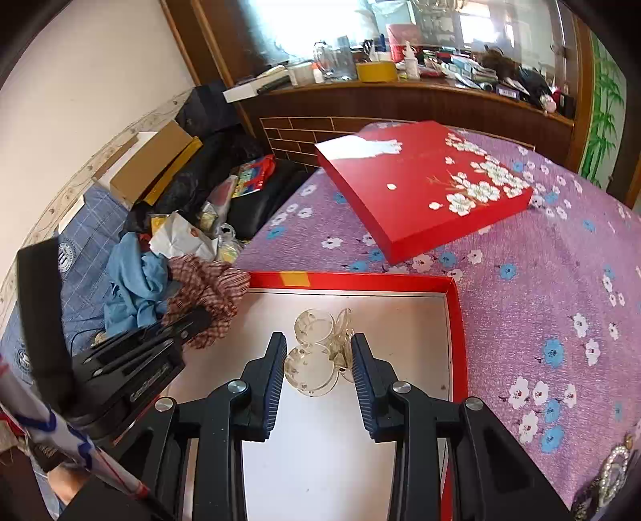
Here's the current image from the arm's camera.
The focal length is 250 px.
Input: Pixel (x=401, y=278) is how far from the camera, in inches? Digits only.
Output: 7.6
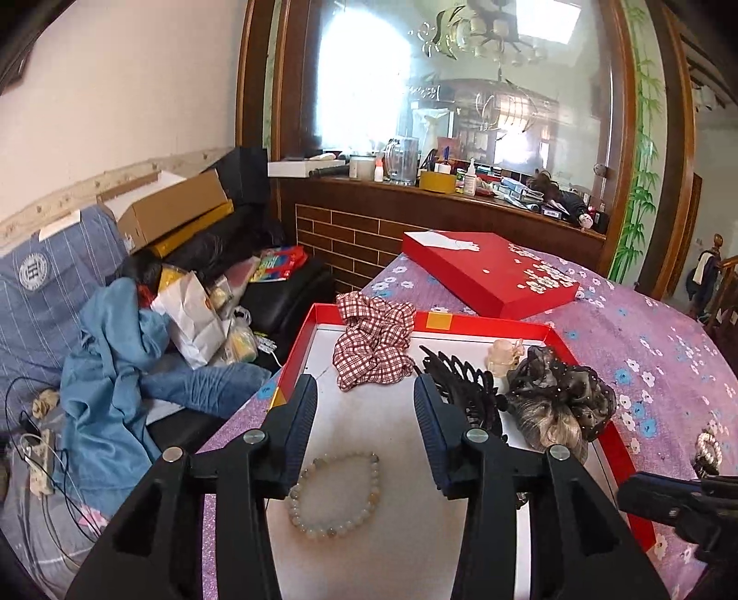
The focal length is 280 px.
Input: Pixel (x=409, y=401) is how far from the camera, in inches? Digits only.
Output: 8.4
